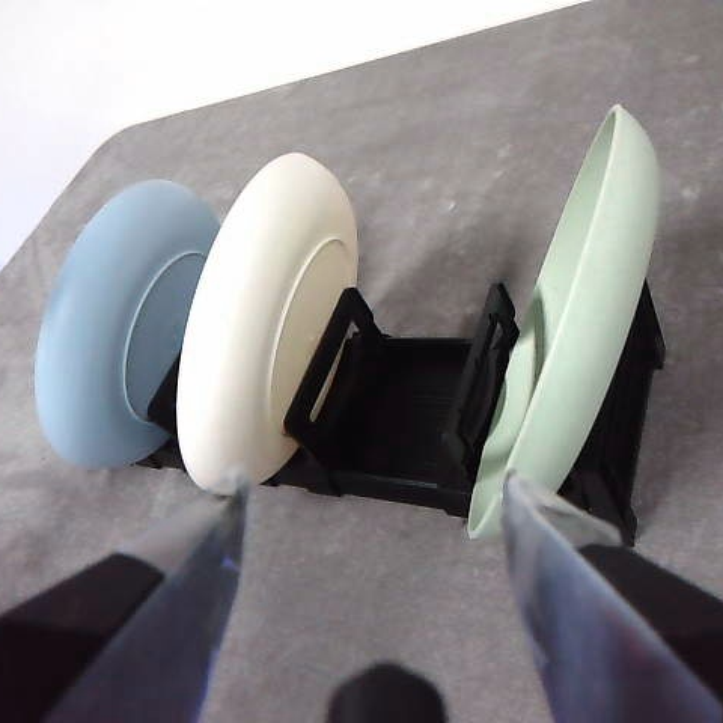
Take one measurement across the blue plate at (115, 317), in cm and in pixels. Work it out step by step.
Physical size ≈ 18.1 cm
Opposite edges: (84, 466), (152, 182)
Apparent size = √((152 − 84)² + (466 − 182)²) = 292 px
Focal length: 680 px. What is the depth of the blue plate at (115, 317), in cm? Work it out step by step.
Distance = focal length × physical size / apparent size = 680 × 18.1 / 292 = 42.2 cm
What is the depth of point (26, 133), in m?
1.046
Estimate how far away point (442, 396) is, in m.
0.434
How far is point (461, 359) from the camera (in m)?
0.440
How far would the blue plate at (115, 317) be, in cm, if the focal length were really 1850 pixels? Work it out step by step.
Distance = focal length × physical size / apparent size = 1850 × 18.1 / 292 = 114.7 cm
